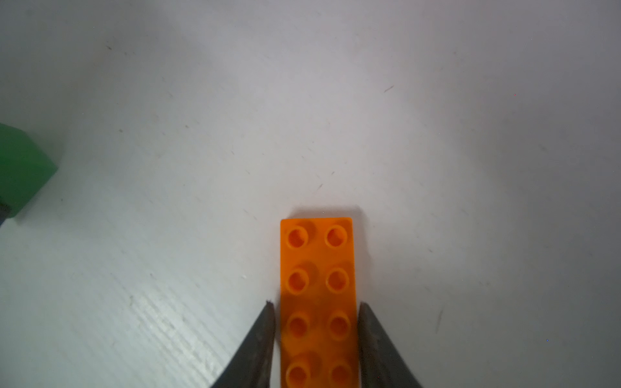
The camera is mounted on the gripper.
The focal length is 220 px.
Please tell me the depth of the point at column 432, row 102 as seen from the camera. 11.4 centimeters.
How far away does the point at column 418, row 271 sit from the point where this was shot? 10.2 centimeters.
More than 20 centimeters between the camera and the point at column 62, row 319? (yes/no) No.
